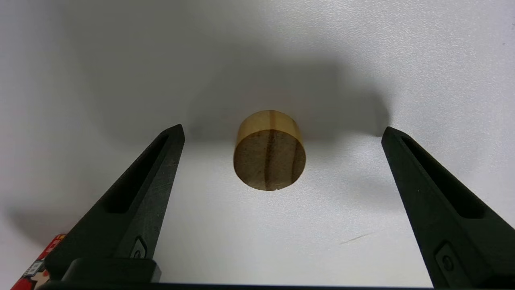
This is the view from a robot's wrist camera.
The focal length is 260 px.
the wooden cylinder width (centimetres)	2.9
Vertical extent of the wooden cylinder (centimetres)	2.7
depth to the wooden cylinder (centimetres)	11.1
